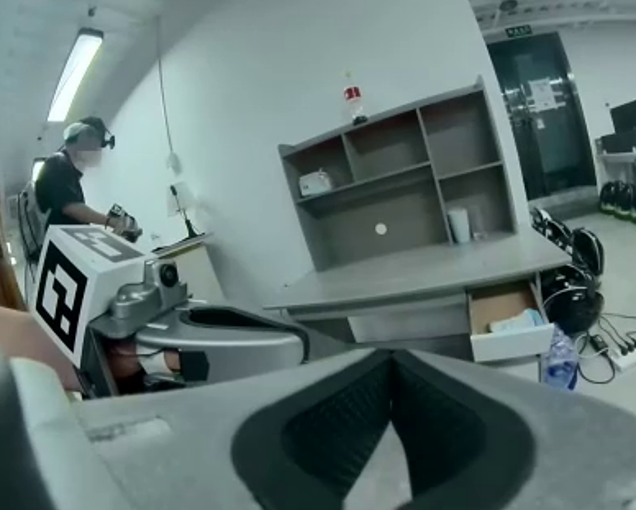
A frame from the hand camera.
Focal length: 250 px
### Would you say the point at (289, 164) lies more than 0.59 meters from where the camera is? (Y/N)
Y

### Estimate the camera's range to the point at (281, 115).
about 1.157 meters

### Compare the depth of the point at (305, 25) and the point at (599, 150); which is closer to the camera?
the point at (305, 25)

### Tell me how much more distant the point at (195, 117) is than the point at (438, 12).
about 0.809 meters

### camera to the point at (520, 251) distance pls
about 0.568 meters

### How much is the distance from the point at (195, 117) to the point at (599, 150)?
about 4.552 meters

